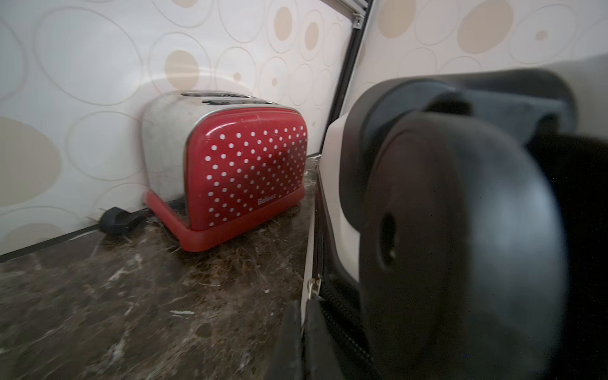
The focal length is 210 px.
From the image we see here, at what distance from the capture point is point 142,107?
33.7cm

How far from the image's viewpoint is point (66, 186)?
304mm

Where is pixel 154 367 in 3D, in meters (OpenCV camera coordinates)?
(-0.143, 0.162, 0.206)

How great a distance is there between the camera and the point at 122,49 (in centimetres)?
29.0

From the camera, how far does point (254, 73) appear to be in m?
0.47

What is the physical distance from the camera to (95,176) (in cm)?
32.5

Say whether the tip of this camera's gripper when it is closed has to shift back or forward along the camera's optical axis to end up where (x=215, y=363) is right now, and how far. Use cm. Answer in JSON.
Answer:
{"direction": "forward", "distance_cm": 12.5}

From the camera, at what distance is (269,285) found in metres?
0.31

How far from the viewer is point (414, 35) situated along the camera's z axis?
612 millimetres

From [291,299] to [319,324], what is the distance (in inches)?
9.57

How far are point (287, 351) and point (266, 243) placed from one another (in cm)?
31.3

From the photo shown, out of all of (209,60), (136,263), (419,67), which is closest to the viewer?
(136,263)

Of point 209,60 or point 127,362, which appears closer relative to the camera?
point 127,362

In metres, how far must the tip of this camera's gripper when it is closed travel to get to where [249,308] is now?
0.21

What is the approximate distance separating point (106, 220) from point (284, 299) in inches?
10.56

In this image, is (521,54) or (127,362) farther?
(521,54)

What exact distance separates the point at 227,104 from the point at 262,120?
50 millimetres

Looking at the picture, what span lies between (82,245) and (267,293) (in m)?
0.26

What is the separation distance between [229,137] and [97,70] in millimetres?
193

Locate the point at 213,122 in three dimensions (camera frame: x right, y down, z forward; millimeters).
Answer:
(-111, -79, 266)

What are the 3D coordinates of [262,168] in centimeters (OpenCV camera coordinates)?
(-6.4, -3.2, 34.5)

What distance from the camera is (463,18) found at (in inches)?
21.42

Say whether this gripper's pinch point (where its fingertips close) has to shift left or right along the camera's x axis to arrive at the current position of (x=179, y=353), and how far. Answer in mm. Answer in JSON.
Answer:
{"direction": "left", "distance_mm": 127}

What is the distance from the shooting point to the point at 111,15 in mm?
268

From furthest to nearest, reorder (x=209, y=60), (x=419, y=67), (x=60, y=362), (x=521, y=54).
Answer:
(x=419, y=67)
(x=521, y=54)
(x=209, y=60)
(x=60, y=362)

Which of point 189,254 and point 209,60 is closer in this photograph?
point 189,254

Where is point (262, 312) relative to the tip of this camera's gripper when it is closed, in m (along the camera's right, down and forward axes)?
(-0.051, 0.097, 0.178)
